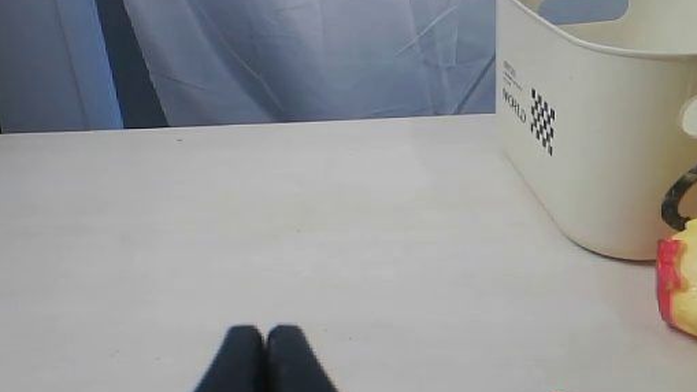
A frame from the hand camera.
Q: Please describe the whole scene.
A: A pale, largely bare table fills most of the view, with the dark tips of a gripper at the bottom. On the right stands a cream container bearing a checkered pattern and the word "WORLD", with a red and yellow object partly visible in front of it. Bluish-grey sheeting hangs behind the table.
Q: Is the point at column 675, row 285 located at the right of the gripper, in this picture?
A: yes
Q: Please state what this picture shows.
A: The picture shows a mostly empty pale tabletop with a cream-coloured container and a partly visible red and yellow object at the right, viewed from above a dark gripper.
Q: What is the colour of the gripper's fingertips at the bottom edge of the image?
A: Black or very dark grey.
